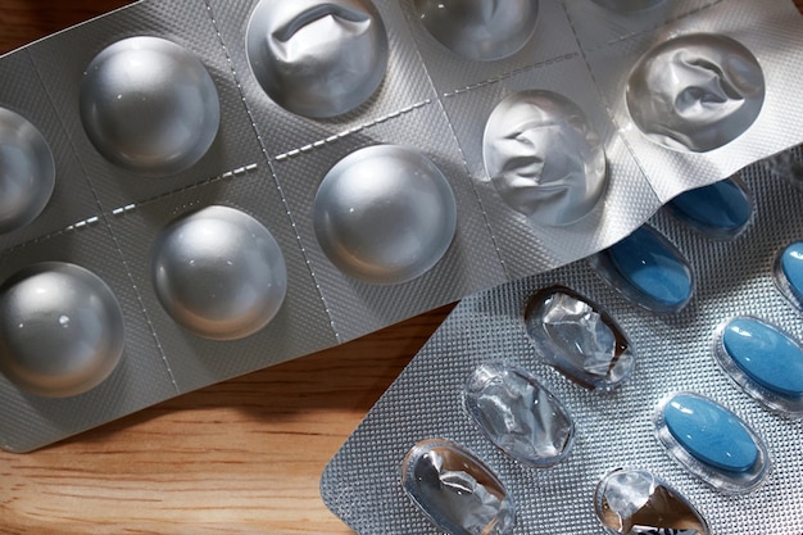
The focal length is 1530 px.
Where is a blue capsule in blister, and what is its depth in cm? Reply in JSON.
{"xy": [711, 443], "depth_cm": 17.2}
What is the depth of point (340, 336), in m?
0.172
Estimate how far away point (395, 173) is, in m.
0.167
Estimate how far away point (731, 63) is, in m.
0.168
